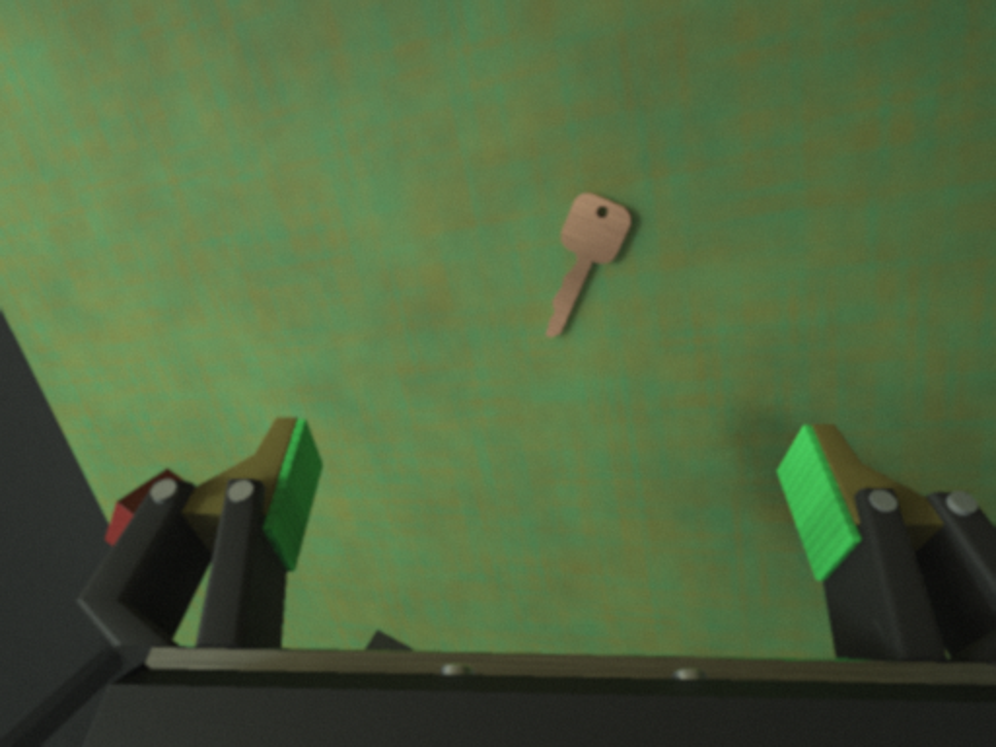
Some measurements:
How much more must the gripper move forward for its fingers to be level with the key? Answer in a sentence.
The gripper's remaining advance to be level with the key is 8.8 cm.

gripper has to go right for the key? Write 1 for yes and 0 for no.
1

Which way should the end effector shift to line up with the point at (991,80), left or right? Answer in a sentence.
Relative to the gripper, the point at (991,80) is on the right.

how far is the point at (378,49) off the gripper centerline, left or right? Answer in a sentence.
The left-right offset of the point at (378,49) with respect to the end effector is 5.5 cm to the left.

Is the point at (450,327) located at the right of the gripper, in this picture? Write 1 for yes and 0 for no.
0

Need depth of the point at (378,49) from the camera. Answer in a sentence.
Relative to the camera, the point at (378,49) sits at a depth of 20.4 cm.

